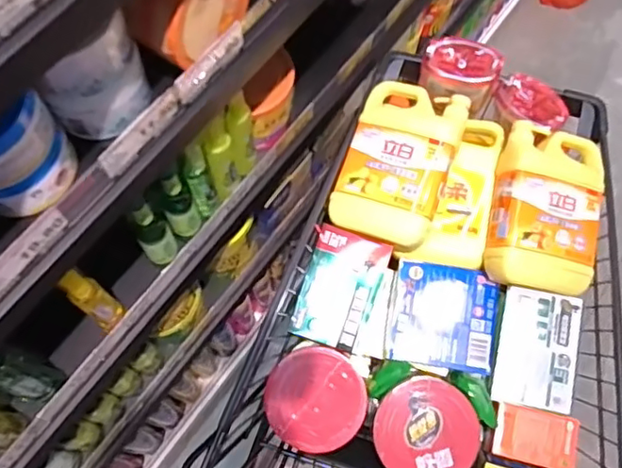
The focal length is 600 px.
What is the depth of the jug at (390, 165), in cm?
84.5
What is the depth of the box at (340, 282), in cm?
85.5
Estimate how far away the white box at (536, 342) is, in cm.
80.2
